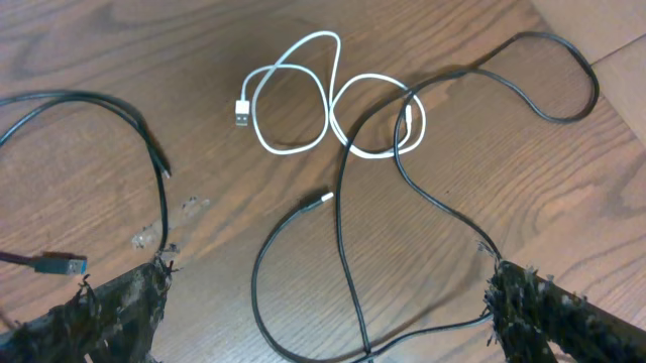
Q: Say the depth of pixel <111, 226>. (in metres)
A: Its depth is about 0.313 metres.
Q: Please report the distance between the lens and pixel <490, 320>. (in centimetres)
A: Roughly 33.4 centimetres from the viewpoint.
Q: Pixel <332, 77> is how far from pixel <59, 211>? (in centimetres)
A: About 30.6 centimetres apart.
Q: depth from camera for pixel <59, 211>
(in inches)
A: Close to 12.2 inches.
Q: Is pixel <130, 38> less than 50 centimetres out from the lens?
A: yes
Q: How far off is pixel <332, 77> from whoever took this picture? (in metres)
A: I'd estimate 0.364 metres.
